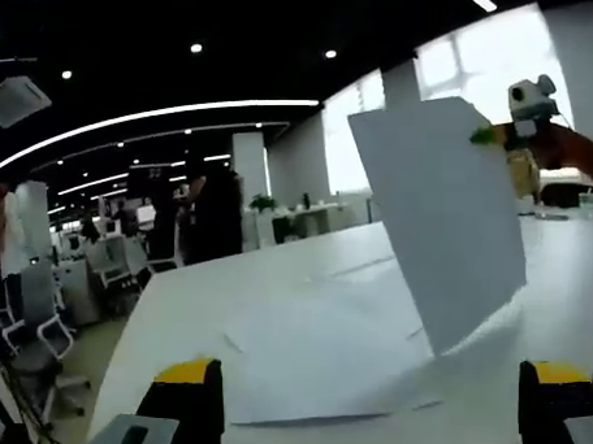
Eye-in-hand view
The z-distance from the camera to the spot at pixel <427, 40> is 8 ft.
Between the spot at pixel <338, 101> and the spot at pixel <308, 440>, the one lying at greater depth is the spot at pixel <338, 101>.
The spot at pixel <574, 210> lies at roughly 3 ft from the camera.
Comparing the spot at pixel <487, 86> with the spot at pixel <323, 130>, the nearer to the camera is the spot at pixel <487, 86>.
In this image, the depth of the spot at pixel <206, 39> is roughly 9 ft.
